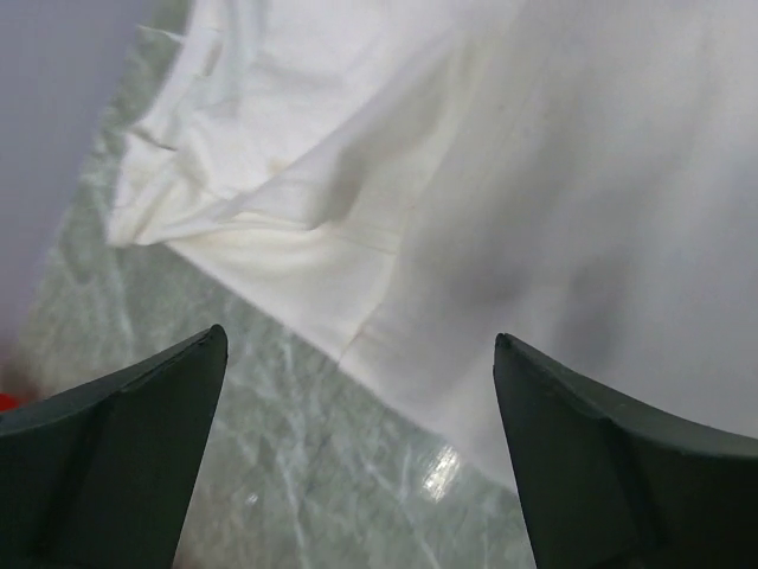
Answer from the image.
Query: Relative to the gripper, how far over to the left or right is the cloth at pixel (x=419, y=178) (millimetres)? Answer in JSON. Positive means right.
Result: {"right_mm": 26}
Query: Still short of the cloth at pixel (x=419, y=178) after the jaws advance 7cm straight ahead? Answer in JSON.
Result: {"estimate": true}
